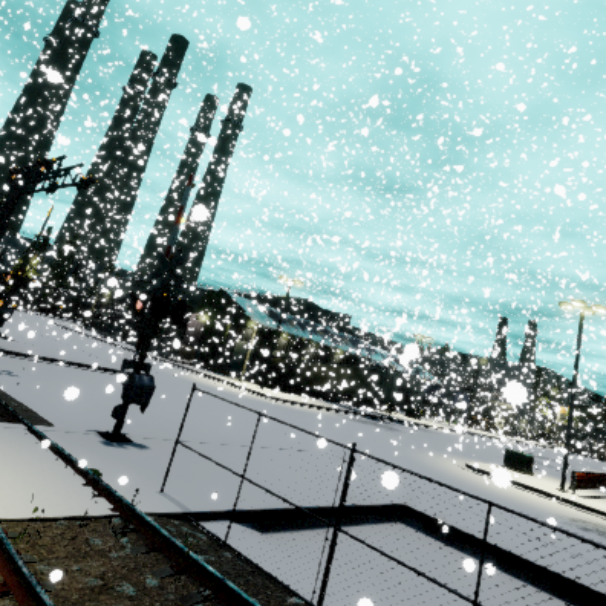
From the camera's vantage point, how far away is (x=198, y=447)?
14813 millimetres

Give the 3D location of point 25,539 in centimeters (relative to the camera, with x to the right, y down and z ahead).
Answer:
(-355, 298, 701)

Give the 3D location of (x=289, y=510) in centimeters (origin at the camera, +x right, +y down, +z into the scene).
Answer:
(-24, 435, 1123)

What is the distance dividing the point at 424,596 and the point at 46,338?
3628cm

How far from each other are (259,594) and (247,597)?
76 centimetres

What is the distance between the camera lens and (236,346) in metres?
53.5

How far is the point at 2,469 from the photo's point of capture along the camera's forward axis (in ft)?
30.2

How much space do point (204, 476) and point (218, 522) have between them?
2.25 metres

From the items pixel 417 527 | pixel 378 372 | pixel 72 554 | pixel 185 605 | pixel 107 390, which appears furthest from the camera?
pixel 378 372

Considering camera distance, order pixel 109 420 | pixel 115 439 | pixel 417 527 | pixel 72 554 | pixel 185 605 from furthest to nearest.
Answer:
pixel 109 420, pixel 417 527, pixel 115 439, pixel 72 554, pixel 185 605

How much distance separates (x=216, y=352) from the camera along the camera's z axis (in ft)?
169

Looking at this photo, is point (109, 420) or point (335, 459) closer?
point (109, 420)

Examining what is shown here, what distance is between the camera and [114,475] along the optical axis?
409 inches

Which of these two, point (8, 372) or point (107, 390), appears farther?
point (8, 372)

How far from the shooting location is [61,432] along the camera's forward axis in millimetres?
12671

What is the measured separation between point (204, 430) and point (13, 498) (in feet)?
37.1

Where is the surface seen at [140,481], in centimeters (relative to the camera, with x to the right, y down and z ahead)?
(-318, 344, 1046)

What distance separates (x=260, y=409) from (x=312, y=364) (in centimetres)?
2098

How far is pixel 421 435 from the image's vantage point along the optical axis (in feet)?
140

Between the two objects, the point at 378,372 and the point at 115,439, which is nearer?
the point at 115,439

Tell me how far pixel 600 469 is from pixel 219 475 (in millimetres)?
64225

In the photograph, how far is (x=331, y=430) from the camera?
29.4 metres

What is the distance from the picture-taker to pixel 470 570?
5692 millimetres
